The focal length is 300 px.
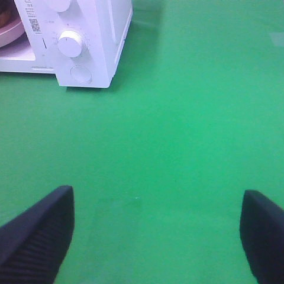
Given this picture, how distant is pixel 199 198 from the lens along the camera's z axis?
0.382 m

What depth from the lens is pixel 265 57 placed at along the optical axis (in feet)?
1.886

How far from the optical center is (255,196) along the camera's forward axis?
0.112m

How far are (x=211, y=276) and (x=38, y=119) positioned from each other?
0.350m

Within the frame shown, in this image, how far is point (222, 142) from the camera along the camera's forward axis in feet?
1.443

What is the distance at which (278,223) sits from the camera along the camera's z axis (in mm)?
92

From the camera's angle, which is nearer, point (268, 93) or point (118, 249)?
point (118, 249)

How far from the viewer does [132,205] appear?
38.2 centimetres

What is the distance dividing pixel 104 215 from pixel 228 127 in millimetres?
231

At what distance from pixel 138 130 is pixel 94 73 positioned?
126 mm

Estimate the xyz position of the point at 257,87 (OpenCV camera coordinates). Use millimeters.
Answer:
(207, -97, 517)

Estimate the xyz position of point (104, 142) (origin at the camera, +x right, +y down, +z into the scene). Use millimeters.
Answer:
(-57, 1, 454)

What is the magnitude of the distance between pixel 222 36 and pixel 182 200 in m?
0.416

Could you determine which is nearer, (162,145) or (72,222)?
(72,222)

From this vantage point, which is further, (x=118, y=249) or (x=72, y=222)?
(x=118, y=249)

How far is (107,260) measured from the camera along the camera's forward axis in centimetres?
34.2

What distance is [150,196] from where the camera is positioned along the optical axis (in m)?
0.389
